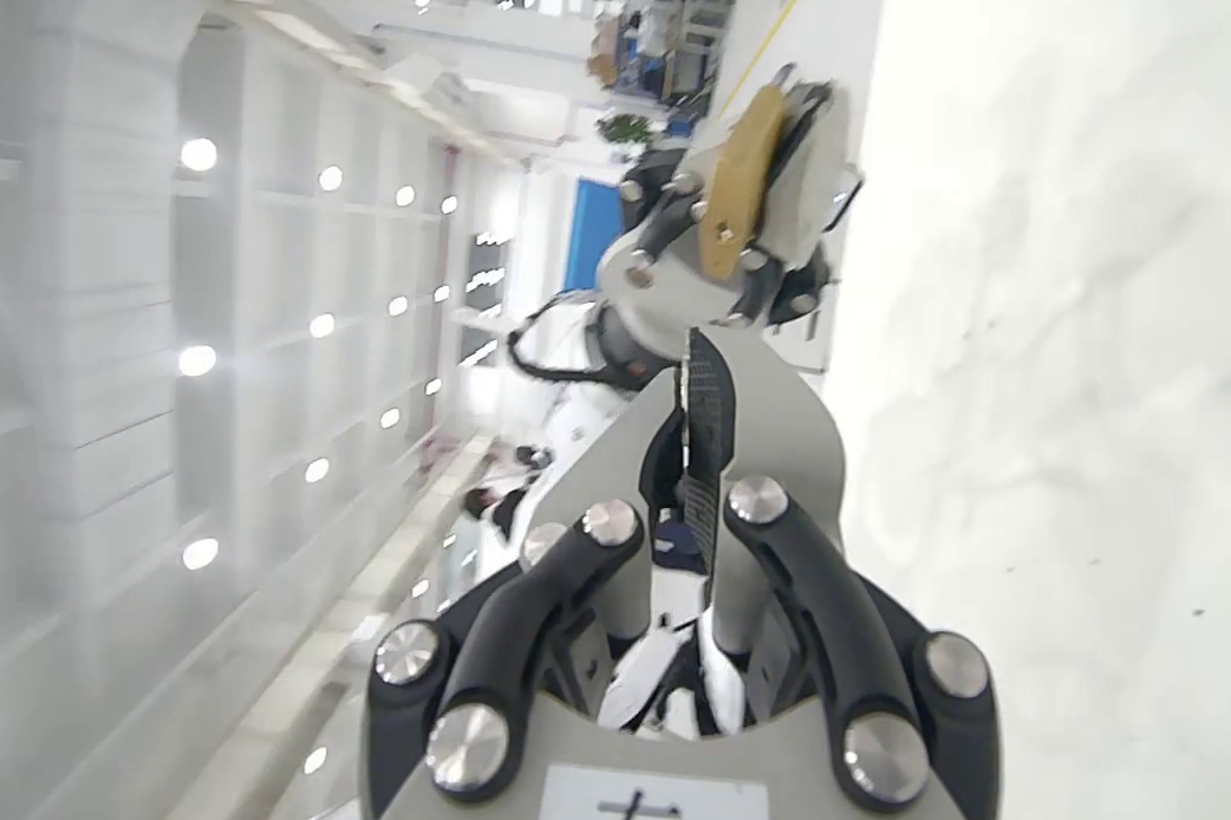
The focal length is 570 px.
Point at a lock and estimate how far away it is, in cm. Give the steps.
Location: (744, 171)
Edges: (712, 171), (767, 187)
Size in the image = √((767 - 712)² + (187 - 171)²) = 57 px
Real size ≈ 1.6 cm
Depth = focal length · real size / size in the image = 570 · 1.6 / 57 = 16.0 cm
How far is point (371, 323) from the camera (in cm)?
515.5
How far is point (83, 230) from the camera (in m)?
2.618
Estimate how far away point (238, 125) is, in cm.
346.1
